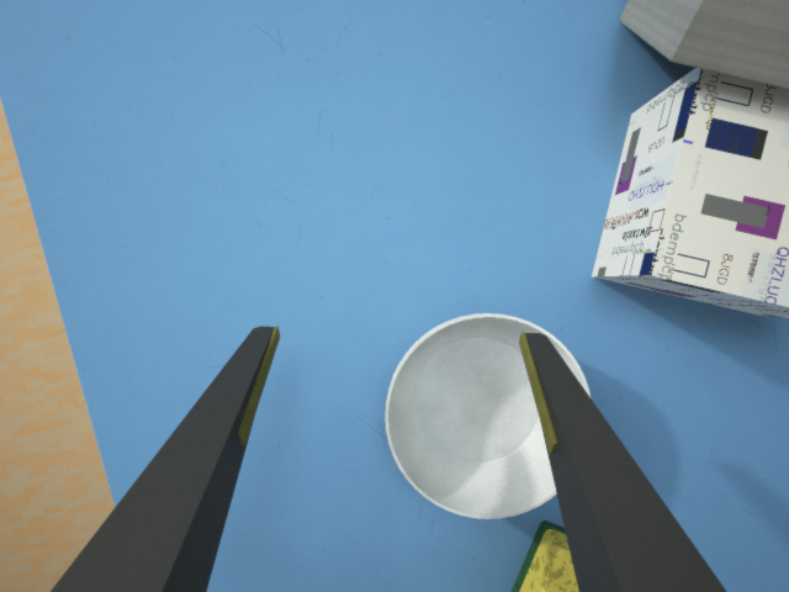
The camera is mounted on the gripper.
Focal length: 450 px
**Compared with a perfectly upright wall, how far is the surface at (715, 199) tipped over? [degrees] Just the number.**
90

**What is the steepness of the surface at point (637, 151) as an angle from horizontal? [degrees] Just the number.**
90

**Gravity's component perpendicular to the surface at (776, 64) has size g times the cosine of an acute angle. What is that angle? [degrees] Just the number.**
39

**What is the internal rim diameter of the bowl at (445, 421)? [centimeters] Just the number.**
7.9

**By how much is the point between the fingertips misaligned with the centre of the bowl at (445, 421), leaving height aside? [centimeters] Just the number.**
5.1

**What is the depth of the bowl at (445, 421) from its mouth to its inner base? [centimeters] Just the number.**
2.5

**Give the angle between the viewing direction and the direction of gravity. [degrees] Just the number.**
2

